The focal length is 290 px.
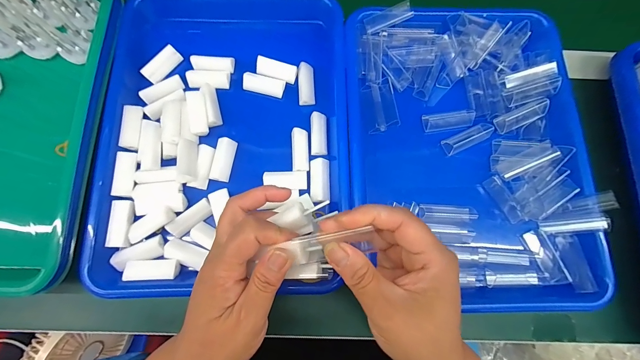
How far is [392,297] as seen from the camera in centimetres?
17.4

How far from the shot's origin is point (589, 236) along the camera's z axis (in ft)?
0.948

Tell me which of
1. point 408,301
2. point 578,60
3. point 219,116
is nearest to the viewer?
point 408,301

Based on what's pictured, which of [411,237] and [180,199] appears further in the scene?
[180,199]

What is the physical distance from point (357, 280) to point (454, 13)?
1.079 ft

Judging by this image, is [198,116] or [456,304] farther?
[198,116]

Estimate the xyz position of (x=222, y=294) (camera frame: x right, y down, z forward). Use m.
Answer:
(-0.061, 0.071, 0.181)

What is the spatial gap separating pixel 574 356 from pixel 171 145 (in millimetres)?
912

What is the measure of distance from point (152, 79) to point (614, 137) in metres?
0.556

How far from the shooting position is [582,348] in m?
0.634

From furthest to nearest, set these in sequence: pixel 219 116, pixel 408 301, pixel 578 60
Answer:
pixel 578 60 → pixel 219 116 → pixel 408 301

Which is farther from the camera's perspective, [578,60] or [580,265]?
[578,60]

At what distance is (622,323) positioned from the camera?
30.1cm

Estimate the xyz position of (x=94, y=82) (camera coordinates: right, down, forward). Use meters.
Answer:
(-0.228, -0.099, 0.294)

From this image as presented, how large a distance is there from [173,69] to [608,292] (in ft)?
1.656

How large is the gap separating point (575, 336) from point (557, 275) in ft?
0.207

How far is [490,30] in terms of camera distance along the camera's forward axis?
12.92 inches

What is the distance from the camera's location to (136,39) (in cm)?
32.9

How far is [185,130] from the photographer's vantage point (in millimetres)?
307

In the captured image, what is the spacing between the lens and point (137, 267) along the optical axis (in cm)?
27.7

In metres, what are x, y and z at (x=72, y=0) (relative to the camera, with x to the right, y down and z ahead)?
(-0.269, -0.195, 0.315)

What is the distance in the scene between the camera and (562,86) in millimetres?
319

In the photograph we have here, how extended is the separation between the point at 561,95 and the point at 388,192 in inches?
8.52
